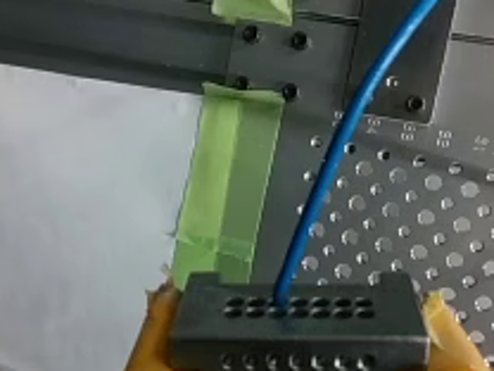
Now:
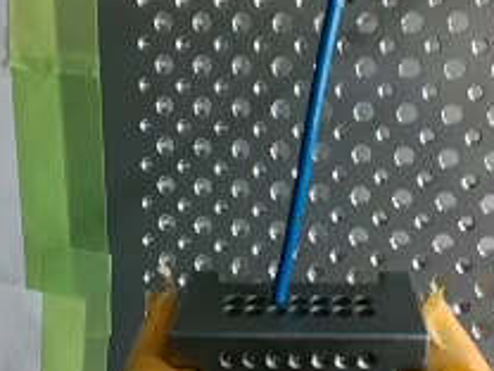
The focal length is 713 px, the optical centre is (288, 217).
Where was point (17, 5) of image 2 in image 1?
[194, 192]
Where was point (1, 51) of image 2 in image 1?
[171, 222]
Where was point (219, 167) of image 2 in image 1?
hidden
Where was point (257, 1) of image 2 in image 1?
[401, 232]
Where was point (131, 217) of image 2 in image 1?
out of view
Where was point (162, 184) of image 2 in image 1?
hidden
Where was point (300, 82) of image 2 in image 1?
hidden
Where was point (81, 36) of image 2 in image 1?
[244, 228]
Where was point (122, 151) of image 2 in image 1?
hidden
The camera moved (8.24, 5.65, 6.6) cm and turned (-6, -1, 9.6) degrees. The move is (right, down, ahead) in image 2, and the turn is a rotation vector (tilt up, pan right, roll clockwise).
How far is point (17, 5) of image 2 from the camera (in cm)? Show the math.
Match in image 1: (194, 192)
Lens distortion: small
Without the rotation = (194, 192) rotated by (6, 1, -9.6) degrees = (197, 132)
Shift in x = 197 - 17 = 180 px
Pixels from centre = 197 - 288 = -91 px
Depth = (focal length * move right - pixels from centre * move ahead) / shift = (713 * 8.24 - (-91) * 6.6) / 180 = (5875.12 - (-600.6)) / 180 = 6475.72 / 180 = 36.0 cm
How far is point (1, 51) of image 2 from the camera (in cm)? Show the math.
Match in image 1: (171, 222)
Lens distortion: small
Without the rotation = (171, 222) rotated by (6, 1, -9.6) degrees = (180, 166)
Shift in x = 180 - 1 = 179 px
Pixels from centre = 180 - 288 = -108 px
Depth = (focal length * move right - pixels from centre * move ahead) / shift = (713 * 8.24 - (-108) * 6.6) / 179 = (5875.12 - (-712.8)) / 179 = 6587.92 / 179 = 36.8 cm
